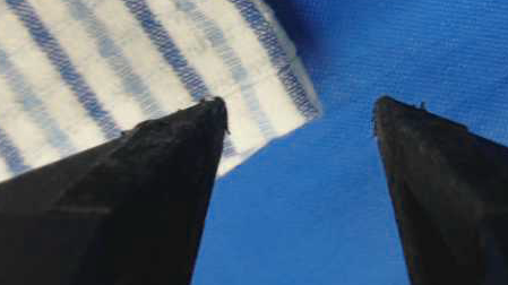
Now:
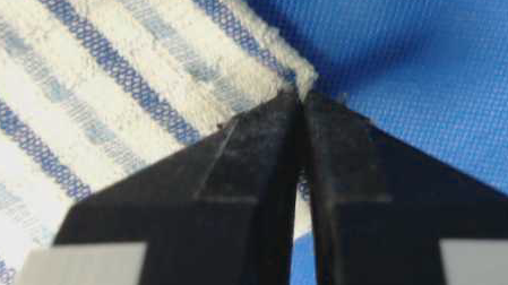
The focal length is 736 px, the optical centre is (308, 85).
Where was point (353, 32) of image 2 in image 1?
out of view
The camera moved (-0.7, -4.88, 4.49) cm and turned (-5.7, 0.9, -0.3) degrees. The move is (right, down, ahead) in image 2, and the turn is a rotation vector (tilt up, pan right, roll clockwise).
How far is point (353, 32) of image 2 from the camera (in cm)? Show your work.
In image 1: out of view, so can't triangulate
Depth ≈ 17.1 cm
